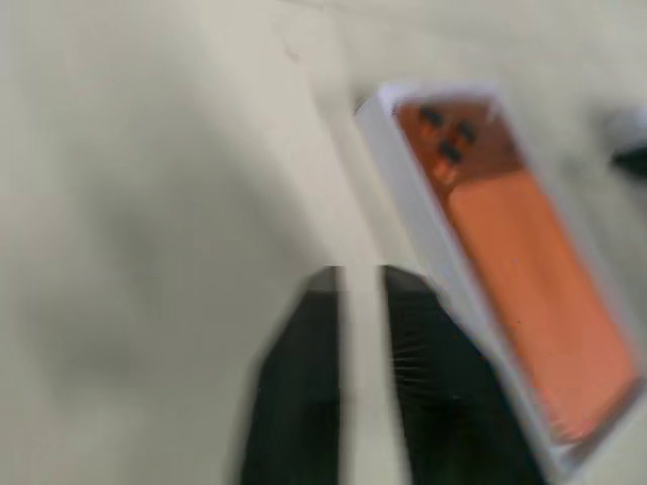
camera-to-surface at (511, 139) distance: 8.9 inches
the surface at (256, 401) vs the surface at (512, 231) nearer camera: the surface at (256, 401)
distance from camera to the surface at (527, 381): 6.3 inches
